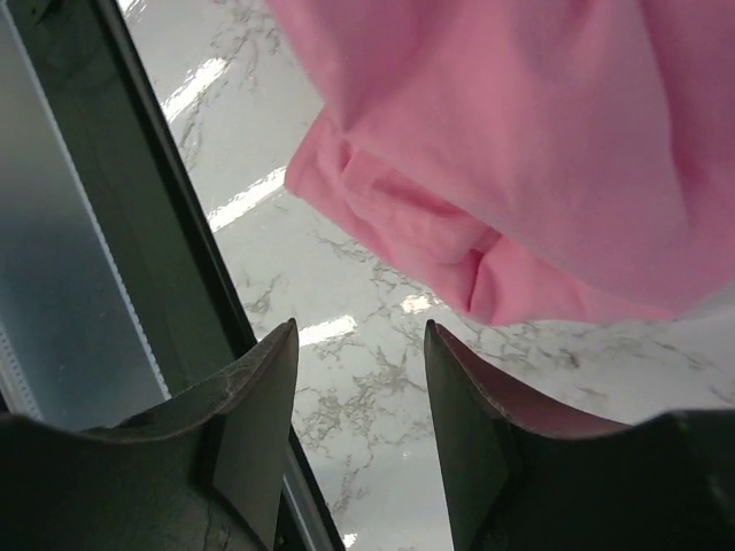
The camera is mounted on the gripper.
Between the spot at pixel (144,299) and the spot at pixel (338,373), which is nearer the lens? -> The spot at pixel (338,373)
Give the depth of the spot at pixel (332,44) relative to the camera. Give it in centimeters. -> 17.6 cm
Depth reading at the spot at pixel (434,504)? Give it in centimeters. -> 31.1 cm
Need the closer of the spot at pixel (255,319) and the spot at pixel (377,382) to the camera. -> The spot at pixel (377,382)
